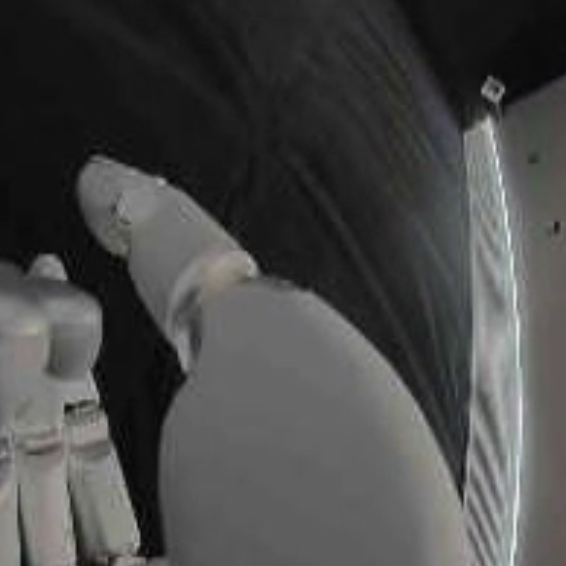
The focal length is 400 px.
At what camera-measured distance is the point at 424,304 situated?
158.9cm

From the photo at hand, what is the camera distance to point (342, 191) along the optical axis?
49.60 inches

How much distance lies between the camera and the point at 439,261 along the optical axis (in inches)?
70.73

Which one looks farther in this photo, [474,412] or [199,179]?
[474,412]

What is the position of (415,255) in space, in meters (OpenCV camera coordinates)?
(0.537, -0.094, 1.604)

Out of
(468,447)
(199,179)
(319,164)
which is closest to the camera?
(199,179)

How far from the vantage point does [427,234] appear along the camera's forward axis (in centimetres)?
173.8

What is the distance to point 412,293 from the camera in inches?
59.97

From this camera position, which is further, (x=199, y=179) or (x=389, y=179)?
(x=389, y=179)

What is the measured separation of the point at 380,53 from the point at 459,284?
93.8cm

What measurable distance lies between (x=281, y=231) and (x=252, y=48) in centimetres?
43.7

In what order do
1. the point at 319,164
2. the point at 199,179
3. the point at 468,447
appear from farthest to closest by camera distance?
the point at 468,447 → the point at 319,164 → the point at 199,179

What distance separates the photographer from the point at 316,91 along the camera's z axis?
1267 millimetres

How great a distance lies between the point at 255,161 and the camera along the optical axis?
0.982m

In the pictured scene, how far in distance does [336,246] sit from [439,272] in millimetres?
800

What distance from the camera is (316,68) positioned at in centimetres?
130.3

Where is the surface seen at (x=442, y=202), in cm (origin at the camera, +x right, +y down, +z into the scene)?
(80.6, -32.2, 197.3)

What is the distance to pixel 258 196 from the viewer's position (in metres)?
0.967

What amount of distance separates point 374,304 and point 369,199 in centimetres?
29.3

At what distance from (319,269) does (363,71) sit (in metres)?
0.851

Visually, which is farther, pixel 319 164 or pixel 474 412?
pixel 474 412

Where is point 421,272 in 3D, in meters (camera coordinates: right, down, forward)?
(0.565, -0.040, 1.615)

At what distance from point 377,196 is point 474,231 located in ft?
3.974
